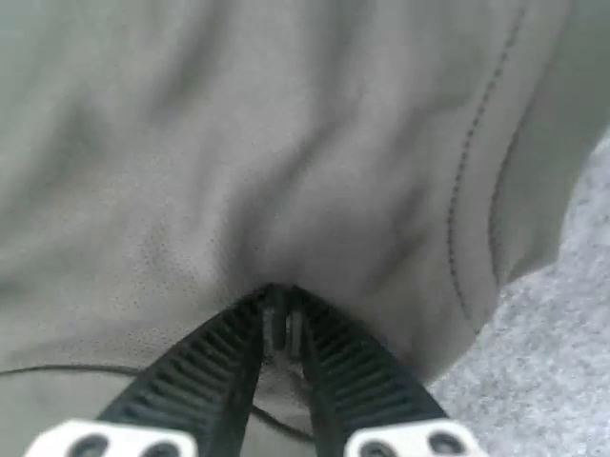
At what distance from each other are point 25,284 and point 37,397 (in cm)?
3.6

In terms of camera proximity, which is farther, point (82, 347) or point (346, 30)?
point (82, 347)

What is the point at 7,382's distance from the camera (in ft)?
0.403

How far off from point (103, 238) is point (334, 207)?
0.061 metres

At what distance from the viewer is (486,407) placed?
13.3 centimetres

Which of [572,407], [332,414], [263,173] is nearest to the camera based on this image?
[332,414]

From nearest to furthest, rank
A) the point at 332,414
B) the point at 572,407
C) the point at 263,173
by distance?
1. the point at 332,414
2. the point at 263,173
3. the point at 572,407

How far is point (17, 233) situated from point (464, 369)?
5.01 inches

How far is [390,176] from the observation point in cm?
10.5

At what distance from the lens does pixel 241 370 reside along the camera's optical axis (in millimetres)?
96

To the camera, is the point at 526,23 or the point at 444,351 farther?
the point at 444,351

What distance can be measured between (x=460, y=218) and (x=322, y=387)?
0.173 ft

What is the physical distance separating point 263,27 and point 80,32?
4.1 cm

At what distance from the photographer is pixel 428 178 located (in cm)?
10.6

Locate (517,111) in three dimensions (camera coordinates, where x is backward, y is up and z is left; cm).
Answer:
(-9.9, 2.7, -4.6)

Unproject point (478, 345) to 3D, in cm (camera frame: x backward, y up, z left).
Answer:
(-12.3, -3.3, -4.7)

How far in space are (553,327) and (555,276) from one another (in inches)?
0.66

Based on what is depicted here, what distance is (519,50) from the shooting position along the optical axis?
95 mm

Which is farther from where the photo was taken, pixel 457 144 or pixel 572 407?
pixel 572 407

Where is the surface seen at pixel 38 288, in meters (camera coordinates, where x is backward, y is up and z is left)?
(-0.116, -0.016, 0.074)

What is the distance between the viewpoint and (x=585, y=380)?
0.424 feet

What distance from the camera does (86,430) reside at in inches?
2.83

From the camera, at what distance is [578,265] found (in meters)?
0.113
